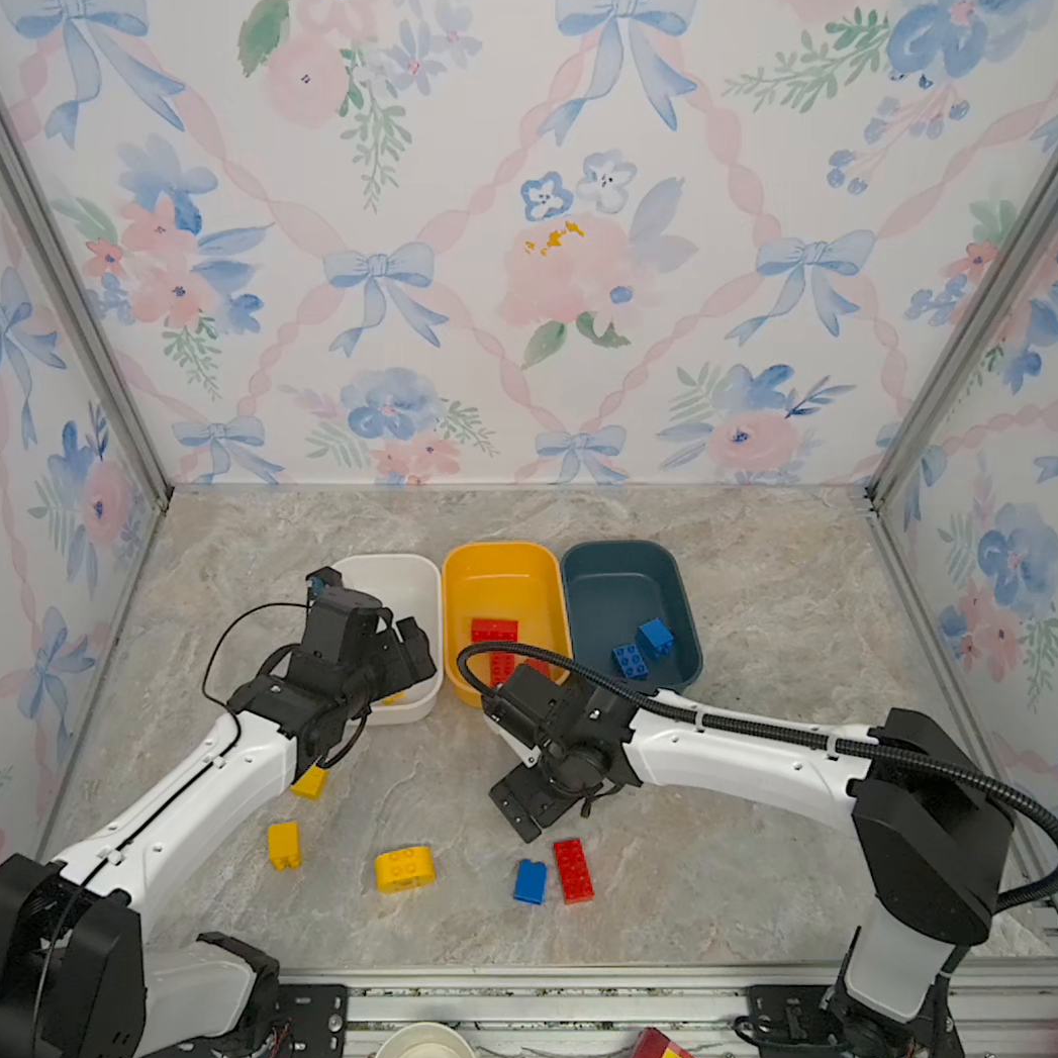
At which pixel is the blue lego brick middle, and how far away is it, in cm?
(657, 639), 101.9 cm
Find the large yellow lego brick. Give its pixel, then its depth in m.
(404, 869), 0.821 m
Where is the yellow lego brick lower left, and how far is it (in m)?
(283, 841), 0.856 m
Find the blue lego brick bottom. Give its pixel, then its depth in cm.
(530, 887), 83.6 cm
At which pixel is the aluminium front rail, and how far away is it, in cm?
(539, 1037), 75.7 cm
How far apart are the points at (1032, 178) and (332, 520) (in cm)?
100.6
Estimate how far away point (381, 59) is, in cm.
80.3
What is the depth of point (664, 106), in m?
0.838
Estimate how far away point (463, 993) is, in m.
0.785
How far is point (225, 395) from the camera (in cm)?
112.9
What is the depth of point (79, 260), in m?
0.957
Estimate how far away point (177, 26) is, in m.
0.778
